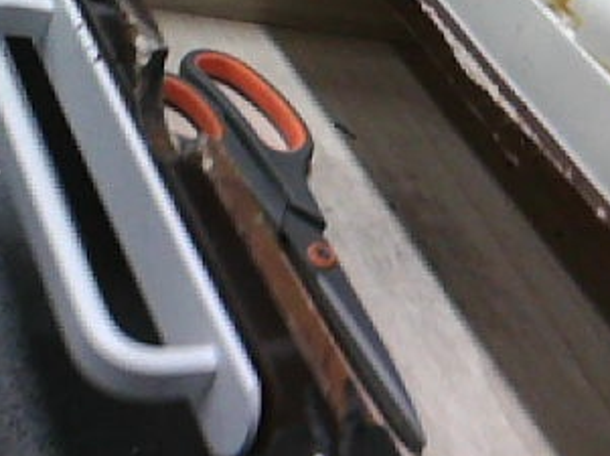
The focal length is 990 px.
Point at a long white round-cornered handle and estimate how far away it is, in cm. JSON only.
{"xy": [203, 367], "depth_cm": 24.4}
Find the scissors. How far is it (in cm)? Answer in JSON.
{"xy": [274, 175], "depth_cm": 35.4}
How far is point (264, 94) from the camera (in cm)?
40.5
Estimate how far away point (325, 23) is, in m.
0.494
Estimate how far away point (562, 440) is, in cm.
34.5
